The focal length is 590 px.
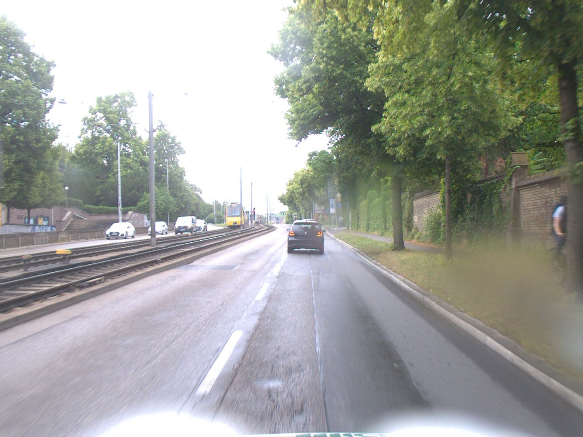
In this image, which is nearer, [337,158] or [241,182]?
[337,158]

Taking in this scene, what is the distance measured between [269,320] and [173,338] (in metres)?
1.74

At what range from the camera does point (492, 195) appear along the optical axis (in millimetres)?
21078

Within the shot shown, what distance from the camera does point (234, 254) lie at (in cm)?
2358

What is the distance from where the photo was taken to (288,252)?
82.4 feet

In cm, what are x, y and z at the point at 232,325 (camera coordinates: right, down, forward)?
(-84, 145, 841)

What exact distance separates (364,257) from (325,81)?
21.2 ft

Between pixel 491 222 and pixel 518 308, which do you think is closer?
pixel 518 308

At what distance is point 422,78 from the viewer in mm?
17019

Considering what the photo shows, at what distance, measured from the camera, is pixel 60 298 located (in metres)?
9.89

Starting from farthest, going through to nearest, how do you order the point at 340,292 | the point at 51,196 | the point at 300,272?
the point at 51,196
the point at 300,272
the point at 340,292

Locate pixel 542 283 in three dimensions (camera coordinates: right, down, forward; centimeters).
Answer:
(463, 114, 1070)

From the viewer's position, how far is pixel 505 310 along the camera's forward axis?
832 centimetres

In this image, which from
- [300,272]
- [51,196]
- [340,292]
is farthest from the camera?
[51,196]

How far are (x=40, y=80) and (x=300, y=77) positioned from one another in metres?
31.3

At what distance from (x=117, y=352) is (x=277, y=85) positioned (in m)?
20.7

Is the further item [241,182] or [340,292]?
[241,182]

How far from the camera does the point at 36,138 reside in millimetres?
43525

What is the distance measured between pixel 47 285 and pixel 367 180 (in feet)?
161

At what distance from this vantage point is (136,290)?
1197cm

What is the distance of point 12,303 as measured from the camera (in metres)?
10.1

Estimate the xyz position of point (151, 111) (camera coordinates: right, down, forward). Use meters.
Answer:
(-6.98, -5.08, 29.58)

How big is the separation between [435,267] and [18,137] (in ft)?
122
